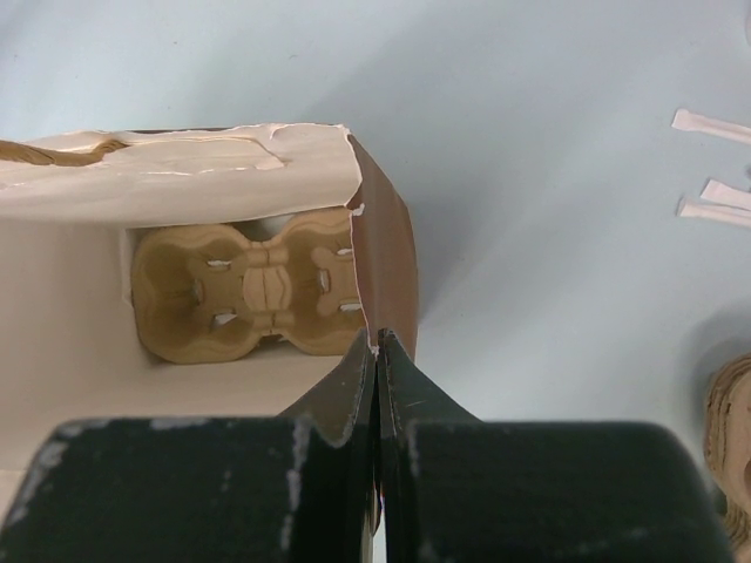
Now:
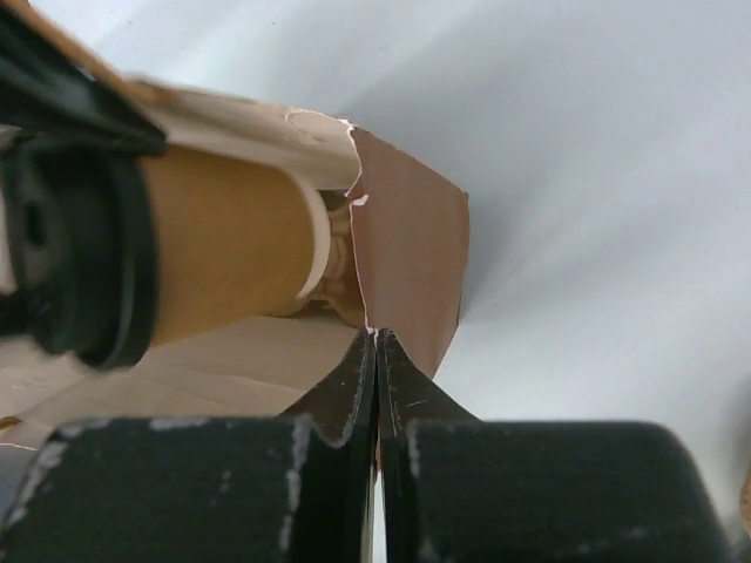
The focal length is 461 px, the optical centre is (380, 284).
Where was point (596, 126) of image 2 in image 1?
[515, 110]
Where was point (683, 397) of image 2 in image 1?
[638, 361]
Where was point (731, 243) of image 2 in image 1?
[656, 206]
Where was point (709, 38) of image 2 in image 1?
[603, 18]
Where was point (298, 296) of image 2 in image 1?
moved
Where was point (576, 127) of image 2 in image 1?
[496, 114]
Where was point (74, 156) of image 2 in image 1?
out of view
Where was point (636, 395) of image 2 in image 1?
[594, 368]
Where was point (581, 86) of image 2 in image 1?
[494, 74]
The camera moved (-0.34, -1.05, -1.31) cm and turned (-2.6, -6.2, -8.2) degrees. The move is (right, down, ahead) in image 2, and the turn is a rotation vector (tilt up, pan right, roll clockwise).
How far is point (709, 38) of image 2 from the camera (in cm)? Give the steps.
Same point in image 1: (603, 18)
Lens distortion: small
With the camera's turn undone = (603, 18) rotated by (2.6, 6.2, 8.2) degrees = (717, 12)
Shift in y = 12 − 38 = -26 px
Pixels from centre = 12 − 284 = -272 px
Depth = (focal length × move down − pixels from centre × move ahead) / shift = (461 × (-1.05) − (-272) × (-1.31)) / (-26) = (-484.05 − 356.32) / (-26) = -840.37 / (-26) = 32.3 cm
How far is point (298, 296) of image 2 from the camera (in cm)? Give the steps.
Same point in image 1: it moved, so can't triangulate
Depth ≈ 21.1 cm
